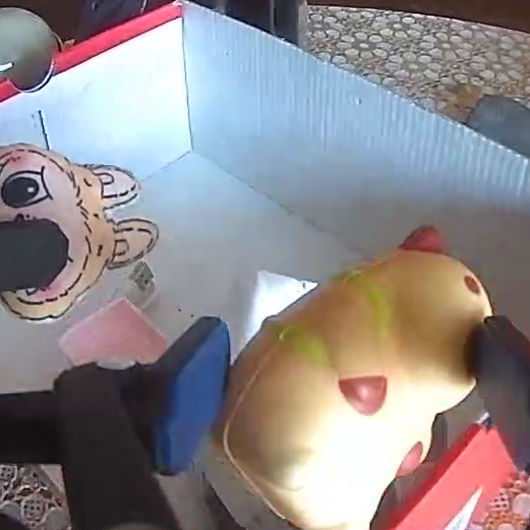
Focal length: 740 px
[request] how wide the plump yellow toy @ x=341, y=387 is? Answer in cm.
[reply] 3.7
